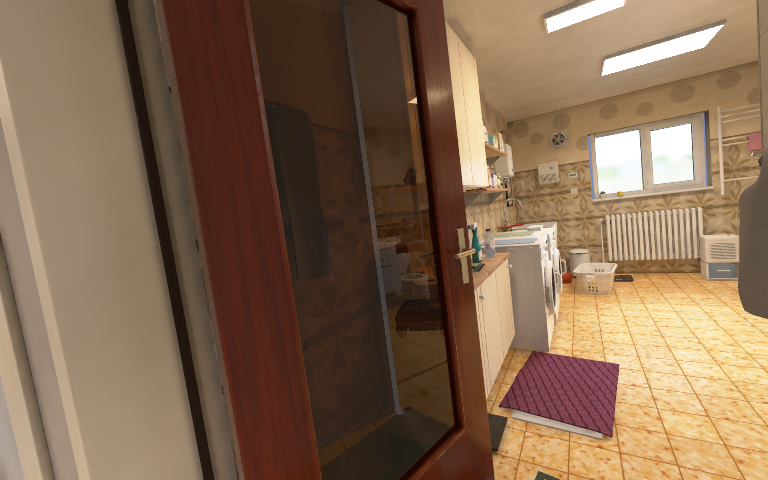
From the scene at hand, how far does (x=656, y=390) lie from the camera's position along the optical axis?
1.863 metres

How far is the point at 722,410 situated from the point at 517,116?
3.961 metres

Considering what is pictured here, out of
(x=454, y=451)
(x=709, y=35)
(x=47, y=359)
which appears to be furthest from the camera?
(x=709, y=35)

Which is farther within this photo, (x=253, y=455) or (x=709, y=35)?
(x=709, y=35)

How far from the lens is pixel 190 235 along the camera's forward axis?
59.8cm

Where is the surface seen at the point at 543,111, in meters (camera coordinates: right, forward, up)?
(2.238, 4.496, 1.803)

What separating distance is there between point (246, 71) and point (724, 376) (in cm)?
287.1

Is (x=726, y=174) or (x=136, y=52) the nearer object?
(x=136, y=52)

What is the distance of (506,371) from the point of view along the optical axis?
2278mm

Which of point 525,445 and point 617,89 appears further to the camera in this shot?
point 617,89

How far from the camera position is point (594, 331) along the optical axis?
272.9cm

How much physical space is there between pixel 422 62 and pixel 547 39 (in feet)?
6.571

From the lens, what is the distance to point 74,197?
464mm

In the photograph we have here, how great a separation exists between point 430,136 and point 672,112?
15.040 feet

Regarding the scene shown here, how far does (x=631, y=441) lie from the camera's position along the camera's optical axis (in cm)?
151.9

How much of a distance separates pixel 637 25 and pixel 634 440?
2.768 meters

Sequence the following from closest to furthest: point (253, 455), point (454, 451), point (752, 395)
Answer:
point (253, 455), point (454, 451), point (752, 395)

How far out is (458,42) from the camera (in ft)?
6.756

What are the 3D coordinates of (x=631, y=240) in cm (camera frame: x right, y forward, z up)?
(322.2, 417.0, -0.7)

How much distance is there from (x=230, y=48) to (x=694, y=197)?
5247mm

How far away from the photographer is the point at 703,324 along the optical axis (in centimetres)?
260.1

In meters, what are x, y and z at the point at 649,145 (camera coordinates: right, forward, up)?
(3.404, 4.108, 1.212)

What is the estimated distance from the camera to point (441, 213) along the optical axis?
1079 millimetres
